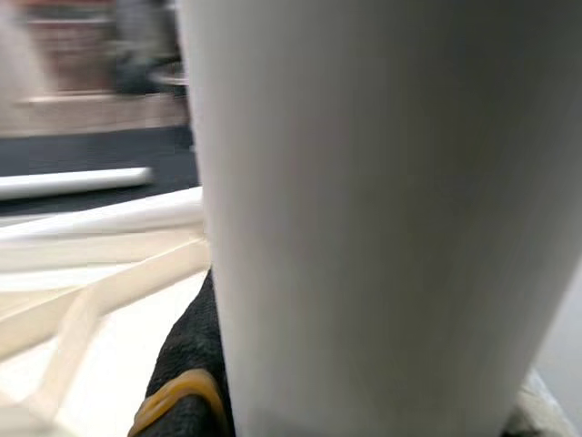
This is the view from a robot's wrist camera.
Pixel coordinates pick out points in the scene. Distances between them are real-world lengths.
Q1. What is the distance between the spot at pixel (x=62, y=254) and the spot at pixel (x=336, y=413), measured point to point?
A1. about 32.7 centimetres

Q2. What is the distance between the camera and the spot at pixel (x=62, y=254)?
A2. about 31.9 centimetres

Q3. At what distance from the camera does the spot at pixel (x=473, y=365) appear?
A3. about 5.8 centimetres

